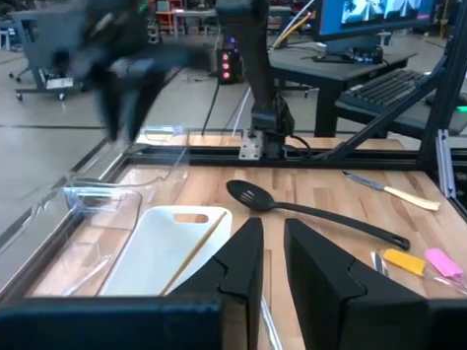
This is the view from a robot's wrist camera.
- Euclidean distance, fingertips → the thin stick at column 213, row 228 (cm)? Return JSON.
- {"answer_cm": 38.8}
